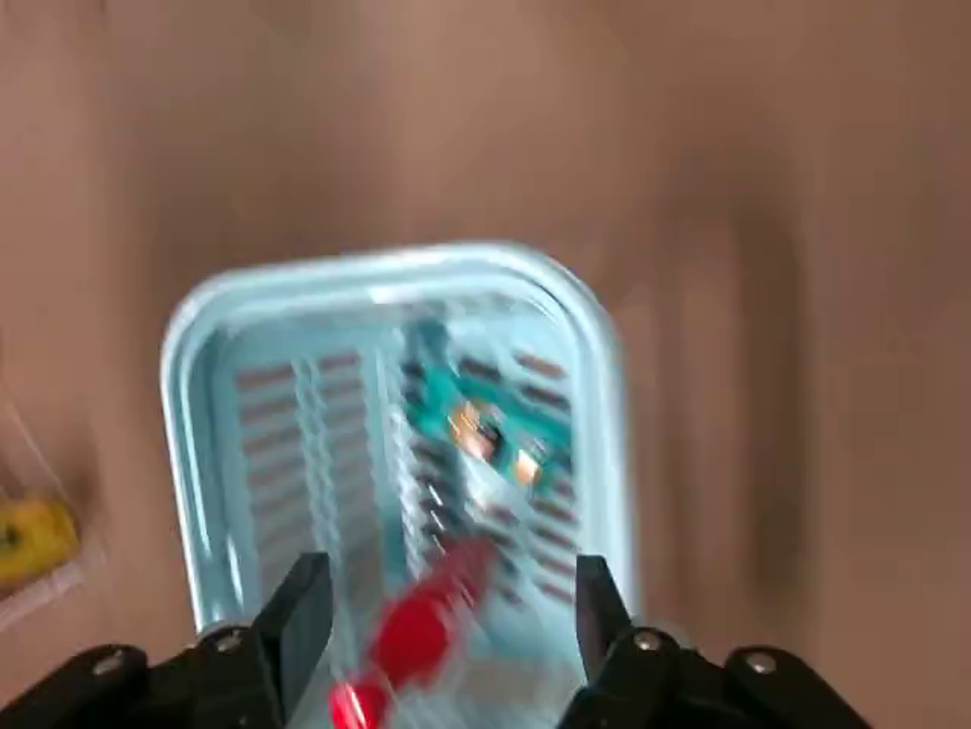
| the cola at column 410, row 631/the basket at column 395, row 289 closer to jaws | the basket |
| the bag at column 478, row 426 depth (from camera) | 17.6 inches |
